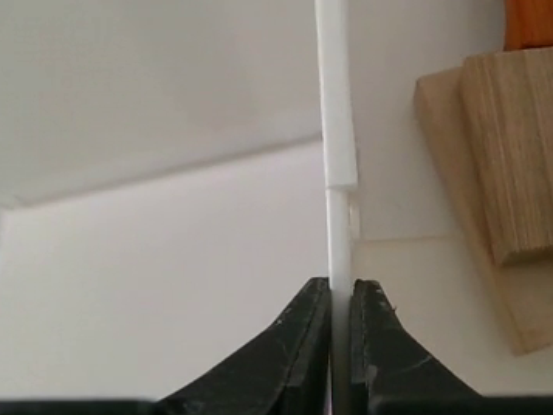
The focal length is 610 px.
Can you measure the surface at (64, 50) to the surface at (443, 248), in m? Roughly 0.487 m
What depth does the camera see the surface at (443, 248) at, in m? Roughly 0.178 m
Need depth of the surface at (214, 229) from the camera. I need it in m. Roughly 0.688 m
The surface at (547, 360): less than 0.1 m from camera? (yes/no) No
